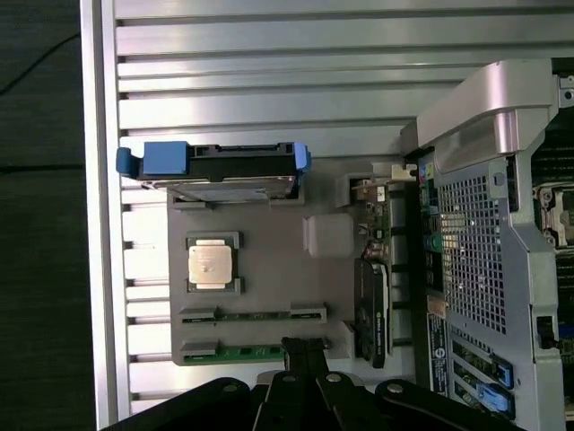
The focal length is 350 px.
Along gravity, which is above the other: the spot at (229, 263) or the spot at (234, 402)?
the spot at (234, 402)
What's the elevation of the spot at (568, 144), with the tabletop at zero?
17 millimeters
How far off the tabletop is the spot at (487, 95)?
158 millimeters
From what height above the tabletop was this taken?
374 millimeters
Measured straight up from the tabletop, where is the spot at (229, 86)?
0 millimeters
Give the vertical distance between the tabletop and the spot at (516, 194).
148 millimeters
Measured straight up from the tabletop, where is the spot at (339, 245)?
140 millimeters
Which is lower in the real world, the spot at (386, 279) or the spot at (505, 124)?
the spot at (386, 279)
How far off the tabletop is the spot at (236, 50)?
0 millimeters
